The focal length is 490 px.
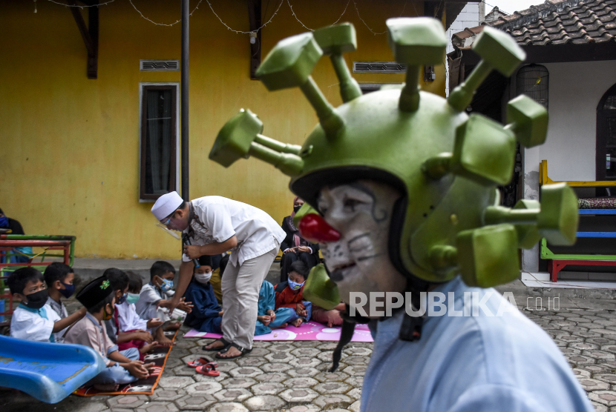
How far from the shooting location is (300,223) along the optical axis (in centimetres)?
120

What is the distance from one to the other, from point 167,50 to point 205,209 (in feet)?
16.0

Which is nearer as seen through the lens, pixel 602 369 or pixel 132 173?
pixel 602 369

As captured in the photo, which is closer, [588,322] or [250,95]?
[588,322]

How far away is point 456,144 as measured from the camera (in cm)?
88

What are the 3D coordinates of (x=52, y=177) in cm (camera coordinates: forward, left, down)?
(840, 441, -49)

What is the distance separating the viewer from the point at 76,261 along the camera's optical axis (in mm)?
7965

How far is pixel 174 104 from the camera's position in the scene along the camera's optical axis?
820 centimetres

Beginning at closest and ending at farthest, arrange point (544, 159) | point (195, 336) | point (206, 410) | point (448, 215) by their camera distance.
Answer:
point (448, 215) → point (206, 410) → point (195, 336) → point (544, 159)

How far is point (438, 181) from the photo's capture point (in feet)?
3.36

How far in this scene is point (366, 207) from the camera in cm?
110

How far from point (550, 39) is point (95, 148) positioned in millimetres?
7262

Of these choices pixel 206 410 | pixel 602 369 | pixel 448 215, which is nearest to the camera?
pixel 448 215

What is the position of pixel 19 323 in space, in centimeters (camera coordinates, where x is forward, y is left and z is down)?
(388, 230, 94)

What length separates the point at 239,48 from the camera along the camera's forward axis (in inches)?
323

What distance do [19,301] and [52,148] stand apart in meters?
5.14

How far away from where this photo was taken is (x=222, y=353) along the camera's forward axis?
4.57 metres

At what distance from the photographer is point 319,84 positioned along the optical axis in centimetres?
806

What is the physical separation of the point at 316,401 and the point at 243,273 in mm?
1444

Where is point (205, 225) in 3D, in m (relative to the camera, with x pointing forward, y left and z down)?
(4.45, 0.93, 0.18)

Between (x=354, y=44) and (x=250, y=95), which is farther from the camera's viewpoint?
(x=250, y=95)

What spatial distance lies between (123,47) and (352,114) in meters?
8.28

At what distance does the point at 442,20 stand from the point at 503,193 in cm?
335
